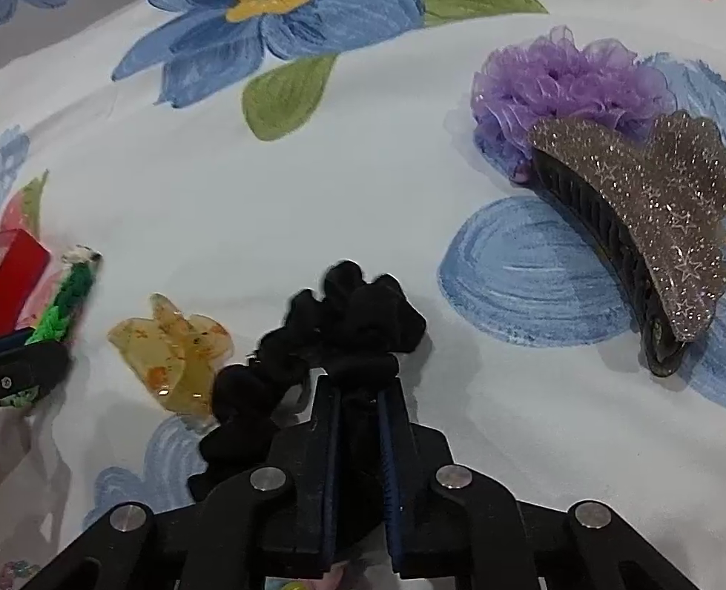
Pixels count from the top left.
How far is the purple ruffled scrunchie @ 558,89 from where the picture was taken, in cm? 15
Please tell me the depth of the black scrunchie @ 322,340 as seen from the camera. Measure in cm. 13
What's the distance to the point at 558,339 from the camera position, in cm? 13
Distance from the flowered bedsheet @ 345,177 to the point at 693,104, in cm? 16
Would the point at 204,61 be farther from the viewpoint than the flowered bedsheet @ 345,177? Yes
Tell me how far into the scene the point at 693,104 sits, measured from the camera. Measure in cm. 15
